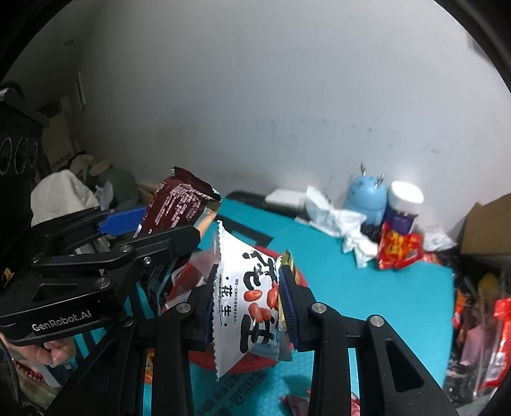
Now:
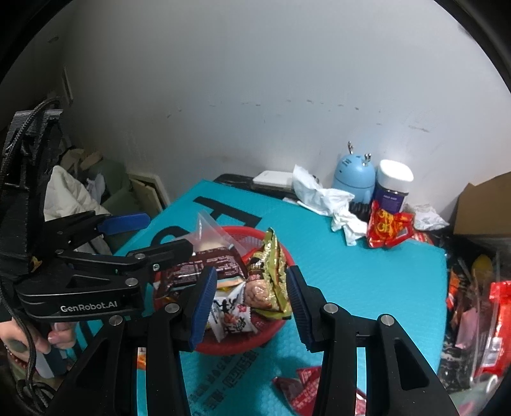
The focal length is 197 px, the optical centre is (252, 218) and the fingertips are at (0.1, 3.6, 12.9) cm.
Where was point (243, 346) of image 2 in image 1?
[252, 364]
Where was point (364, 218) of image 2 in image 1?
[375, 239]
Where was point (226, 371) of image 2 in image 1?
[234, 388]
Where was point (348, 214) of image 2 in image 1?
[359, 235]
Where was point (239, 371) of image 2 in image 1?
[247, 389]
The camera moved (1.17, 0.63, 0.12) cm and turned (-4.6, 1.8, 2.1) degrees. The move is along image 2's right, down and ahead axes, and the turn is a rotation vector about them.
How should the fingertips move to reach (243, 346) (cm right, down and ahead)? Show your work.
Match in image 1: (252, 364)
Lens distortion: too large to triangulate
Depth ~ 15.9 cm
Right of the camera ~ -0.8 cm
Down from the camera ~ 12.2 cm
From the fingertips = (right, down, depth) - fingertips = (-0.8, 12.2, 15.9) - (0.1, 3.6, 12.9) = (-0.9, 8.6, 3.0) cm
Would the fingertips close on that exact spot? no
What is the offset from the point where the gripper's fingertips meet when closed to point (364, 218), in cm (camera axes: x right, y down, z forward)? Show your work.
Match in image 1: (375, 239)
Lens distortion: too large to triangulate
Depth ~ 29.6 cm
Right of the camera ~ 19.2 cm
Down from the camera ~ 0.0 cm
From the fingertips = (right, down, depth) - fingertips = (19.2, 0.0, 29.6) - (0.1, 3.6, 12.9) = (19.1, -3.6, 16.7) cm
Would the fingertips close on that exact spot? no
